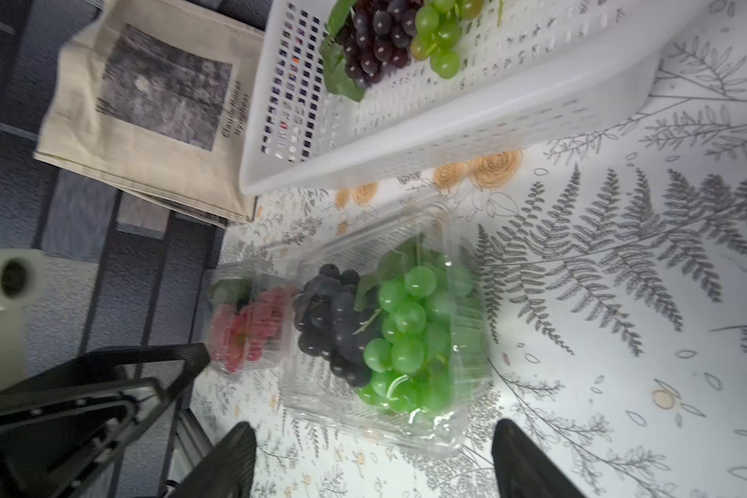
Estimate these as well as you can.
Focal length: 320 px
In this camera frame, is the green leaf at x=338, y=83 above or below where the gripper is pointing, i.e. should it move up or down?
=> up
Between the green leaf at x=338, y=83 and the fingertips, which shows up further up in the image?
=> the green leaf at x=338, y=83
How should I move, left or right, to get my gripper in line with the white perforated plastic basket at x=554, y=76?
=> right
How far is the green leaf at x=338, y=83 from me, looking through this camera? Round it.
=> 0.36 meters
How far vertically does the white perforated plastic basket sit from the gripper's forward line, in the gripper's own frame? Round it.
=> 0.09 meters up
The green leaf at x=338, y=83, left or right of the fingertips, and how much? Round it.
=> 0.04 meters to the left
